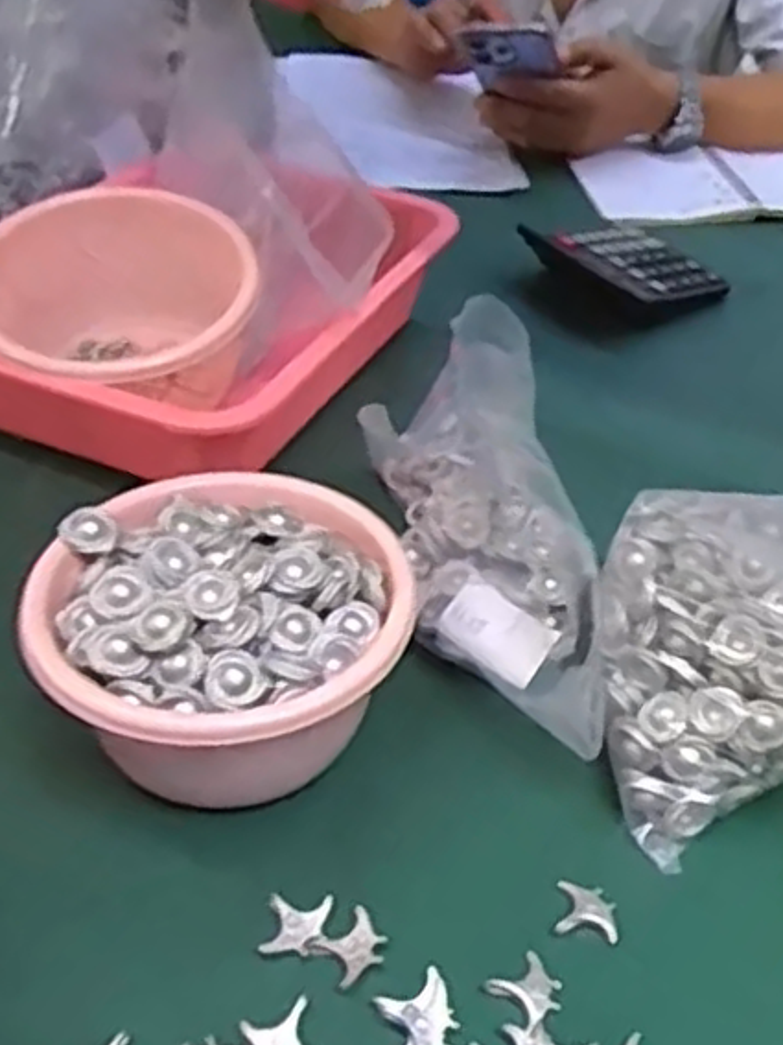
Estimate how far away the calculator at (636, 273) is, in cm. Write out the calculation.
Endpoints: (518, 228), (729, 290)
Real size ≈ 17.0 cm
Size in the image = √((729 − 518)² + (290 − 228)²) = 220 px
Focal length ≈ 1110 px
Distance = focal length × real size / size in the image = 1110 × 17.0 / 220 = 85.8 cm
